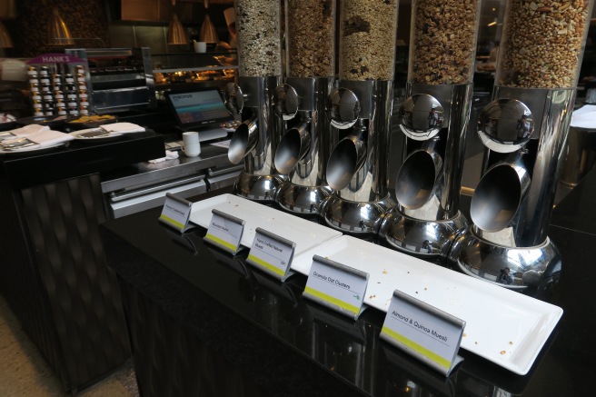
The label card holder at (423, 332) — depth?
a. 79 centimeters
b. 130 centimeters
=> a
Looking at this photo, what's the depth of the food display case at (193, 69)?
a. 703 centimeters
b. 365 centimeters
=> b
So which is further, the long rectangular white platter at (453, 294) or point (18, 183)?
a. point (18, 183)
b. the long rectangular white platter at (453, 294)
=> a
Along the viewing direction, how far away is point (62, 199)?
a. 165 centimeters
b. 235 centimeters
=> a
please estimate depth for point (273, 250)
a. 37 centimeters
b. 23 centimeters
c. 99 centimeters
d. 61 centimeters
=> c
Point (485, 198) — depth?
a. 64 centimeters
b. 44 centimeters
c. 92 centimeters
=> c
Checking: how far is the label card holder at (423, 332) from the food display case at (193, 69)?
a. 173 centimeters
b. 315 centimeters
=> b
